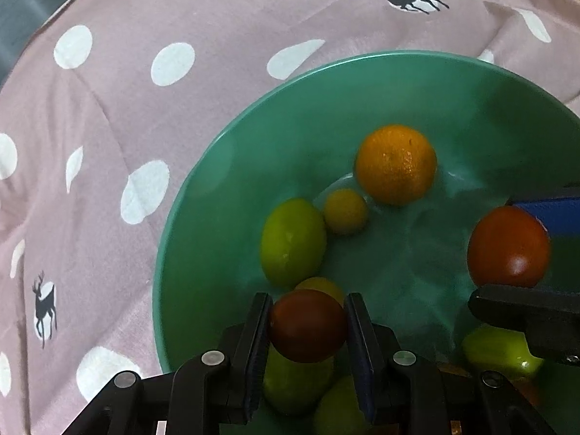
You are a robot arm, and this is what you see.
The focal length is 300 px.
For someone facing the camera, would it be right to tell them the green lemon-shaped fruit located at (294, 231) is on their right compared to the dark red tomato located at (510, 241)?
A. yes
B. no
A. yes
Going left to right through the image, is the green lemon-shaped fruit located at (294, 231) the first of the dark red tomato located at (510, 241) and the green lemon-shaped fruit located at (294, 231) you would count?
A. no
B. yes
B. yes
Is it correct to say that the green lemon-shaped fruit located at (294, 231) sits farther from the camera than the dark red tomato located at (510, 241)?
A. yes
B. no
A. yes
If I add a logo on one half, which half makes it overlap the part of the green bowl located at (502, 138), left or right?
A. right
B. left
A. right
